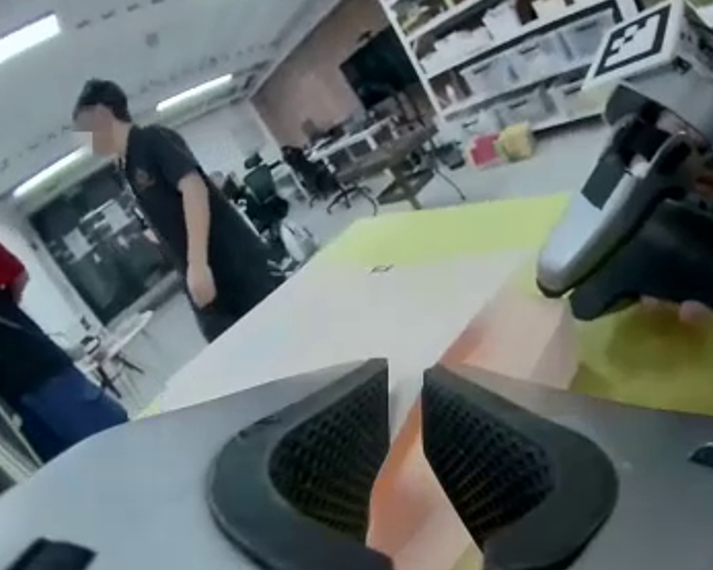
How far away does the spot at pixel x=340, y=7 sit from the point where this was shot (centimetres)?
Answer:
319.4
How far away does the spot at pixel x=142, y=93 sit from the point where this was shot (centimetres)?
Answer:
364.1
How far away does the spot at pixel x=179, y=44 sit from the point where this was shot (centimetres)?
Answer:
290.6
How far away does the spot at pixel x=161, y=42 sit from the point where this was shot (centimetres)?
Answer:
263.6
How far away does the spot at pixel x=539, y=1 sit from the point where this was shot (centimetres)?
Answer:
150.6
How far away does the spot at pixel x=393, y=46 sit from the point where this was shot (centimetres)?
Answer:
281.4
